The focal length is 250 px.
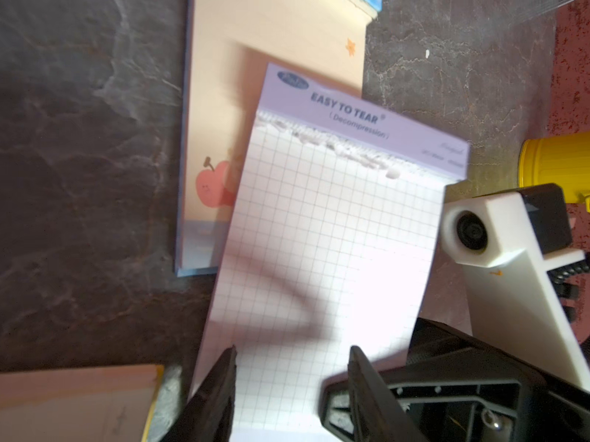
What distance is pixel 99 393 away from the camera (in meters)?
0.073

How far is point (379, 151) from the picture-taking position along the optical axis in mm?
103

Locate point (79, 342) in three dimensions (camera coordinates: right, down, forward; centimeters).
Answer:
(-7.1, 3.7, 8.1)

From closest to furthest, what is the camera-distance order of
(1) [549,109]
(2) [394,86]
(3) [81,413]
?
(3) [81,413]
(2) [394,86]
(1) [549,109]

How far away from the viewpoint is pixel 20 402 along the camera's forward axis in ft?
0.206

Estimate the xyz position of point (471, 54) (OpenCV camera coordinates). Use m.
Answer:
(0.176, -0.156, 0.249)

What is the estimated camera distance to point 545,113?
45.1 cm

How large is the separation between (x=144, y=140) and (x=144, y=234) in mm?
32

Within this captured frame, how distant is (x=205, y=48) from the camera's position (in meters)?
0.096

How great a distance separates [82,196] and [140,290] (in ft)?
0.115

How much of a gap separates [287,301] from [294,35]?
118 mm

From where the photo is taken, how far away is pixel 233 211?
10.0 cm

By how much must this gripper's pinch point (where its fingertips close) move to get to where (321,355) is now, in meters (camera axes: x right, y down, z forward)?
(0.012, 0.003, 0.010)

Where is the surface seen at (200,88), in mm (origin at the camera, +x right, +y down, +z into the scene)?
(-37, -48, 96)

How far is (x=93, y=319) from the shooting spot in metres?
0.083

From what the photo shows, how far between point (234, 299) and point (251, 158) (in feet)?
0.176

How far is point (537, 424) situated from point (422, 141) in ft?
0.376

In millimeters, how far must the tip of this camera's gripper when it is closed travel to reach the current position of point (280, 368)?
10

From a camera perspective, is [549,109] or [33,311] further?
[549,109]

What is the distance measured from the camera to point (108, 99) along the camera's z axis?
0.082 m

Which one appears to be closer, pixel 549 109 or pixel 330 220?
pixel 330 220

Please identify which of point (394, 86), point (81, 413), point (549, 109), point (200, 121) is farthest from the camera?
point (549, 109)

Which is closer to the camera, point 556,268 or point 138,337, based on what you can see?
point 138,337

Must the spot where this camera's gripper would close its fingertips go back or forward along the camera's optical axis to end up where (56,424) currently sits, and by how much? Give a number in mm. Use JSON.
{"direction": "back", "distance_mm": 28}

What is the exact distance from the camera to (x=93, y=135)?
3.14 inches

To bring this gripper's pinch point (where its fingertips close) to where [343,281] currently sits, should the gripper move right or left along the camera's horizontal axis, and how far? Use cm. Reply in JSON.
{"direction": "right", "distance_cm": 2.1}

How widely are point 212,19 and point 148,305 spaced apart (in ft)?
0.351
